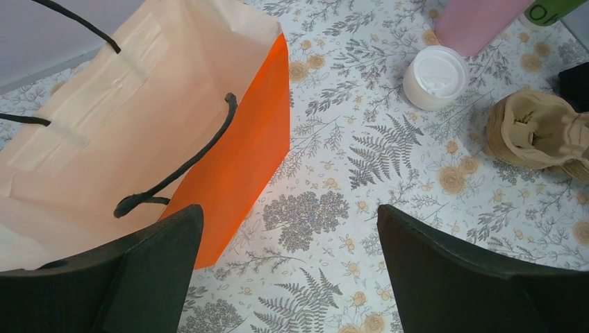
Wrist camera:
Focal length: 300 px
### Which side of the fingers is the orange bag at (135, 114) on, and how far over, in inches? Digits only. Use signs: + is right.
-5.7

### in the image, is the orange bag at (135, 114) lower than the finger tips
no

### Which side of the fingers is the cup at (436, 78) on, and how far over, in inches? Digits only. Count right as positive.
+8.9

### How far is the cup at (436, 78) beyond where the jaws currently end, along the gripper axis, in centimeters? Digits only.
33.6

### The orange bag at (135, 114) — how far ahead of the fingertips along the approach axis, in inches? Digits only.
5.2

